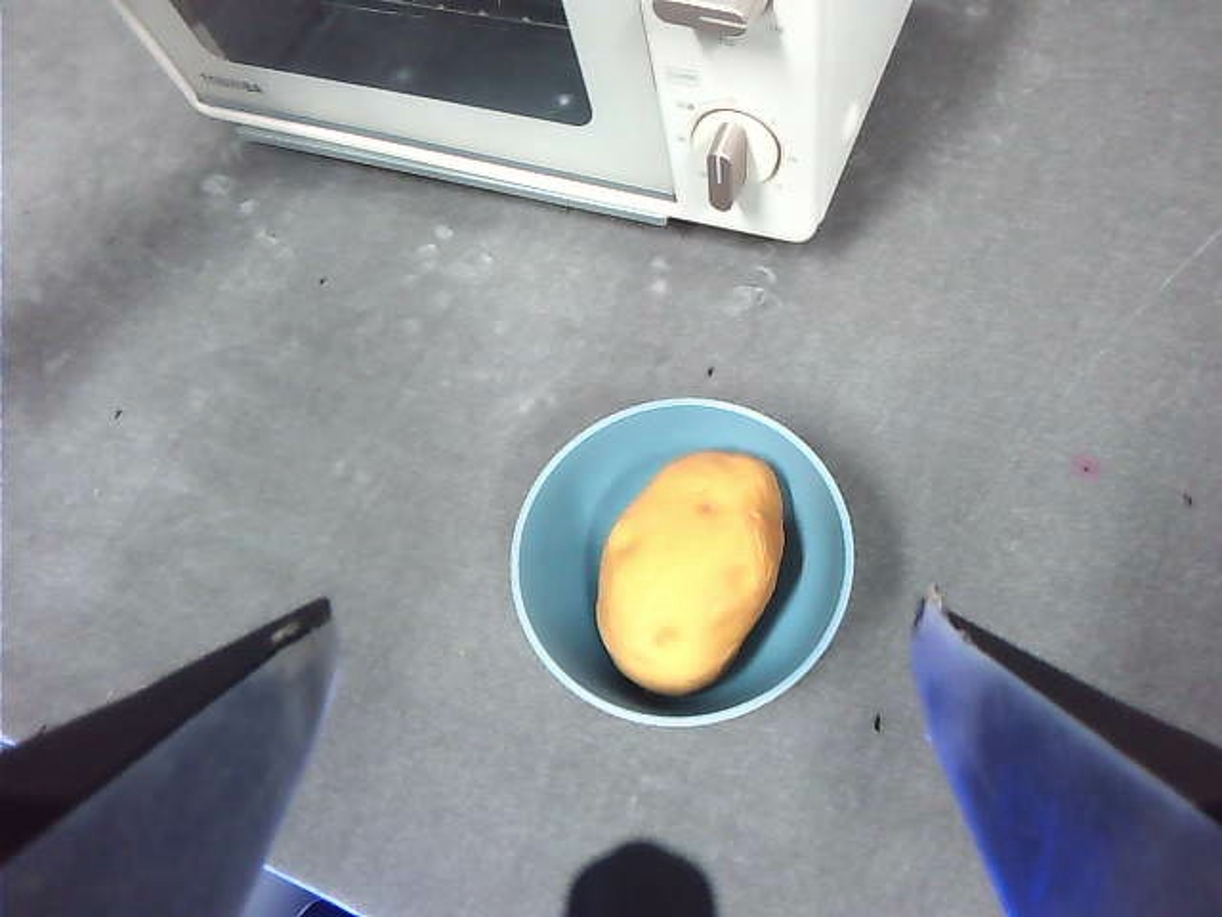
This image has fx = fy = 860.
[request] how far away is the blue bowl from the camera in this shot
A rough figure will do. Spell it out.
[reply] fourteen inches
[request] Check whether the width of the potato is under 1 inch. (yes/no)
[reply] no
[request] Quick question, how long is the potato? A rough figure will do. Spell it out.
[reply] four inches
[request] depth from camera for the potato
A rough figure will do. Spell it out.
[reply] twelve inches
